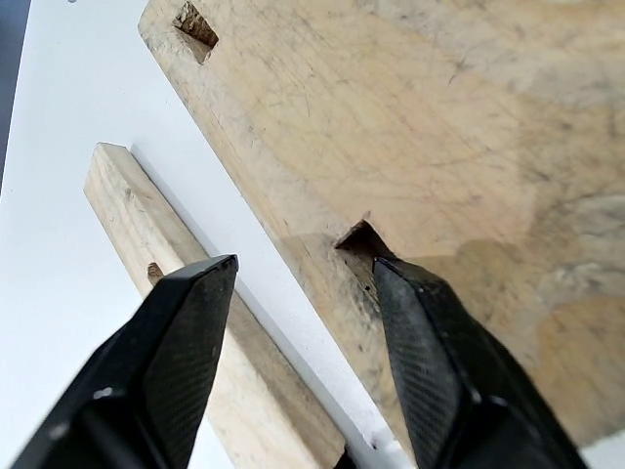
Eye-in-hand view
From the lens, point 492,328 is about 79 millimeters away.
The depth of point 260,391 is 123 millimeters.
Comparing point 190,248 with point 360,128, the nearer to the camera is point 360,128.
